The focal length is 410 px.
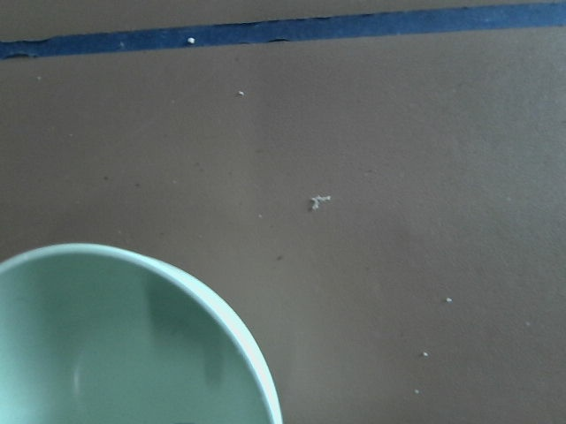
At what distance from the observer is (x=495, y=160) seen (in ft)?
0.55

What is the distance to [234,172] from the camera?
18.5 cm

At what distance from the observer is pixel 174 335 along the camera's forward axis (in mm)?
177

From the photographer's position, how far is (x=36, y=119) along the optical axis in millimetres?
203

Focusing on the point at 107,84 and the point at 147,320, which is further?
the point at 107,84

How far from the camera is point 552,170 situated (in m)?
0.16

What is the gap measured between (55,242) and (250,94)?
11.9 centimetres

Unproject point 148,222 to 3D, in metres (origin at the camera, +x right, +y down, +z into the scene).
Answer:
(-0.064, 0.005, 0.191)

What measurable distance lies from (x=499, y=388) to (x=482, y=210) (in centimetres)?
7.2

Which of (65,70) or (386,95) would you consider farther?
(65,70)

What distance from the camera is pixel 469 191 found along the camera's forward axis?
0.17 m

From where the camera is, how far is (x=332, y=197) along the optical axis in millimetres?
178

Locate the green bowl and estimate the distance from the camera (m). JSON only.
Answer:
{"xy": [116, 344], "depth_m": 0.181}

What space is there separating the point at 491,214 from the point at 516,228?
11mm

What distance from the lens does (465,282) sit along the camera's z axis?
0.551 feet

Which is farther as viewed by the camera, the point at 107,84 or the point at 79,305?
the point at 107,84

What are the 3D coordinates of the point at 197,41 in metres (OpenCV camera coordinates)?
(-0.040, -0.079, 0.191)

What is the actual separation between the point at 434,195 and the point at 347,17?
3.42 inches
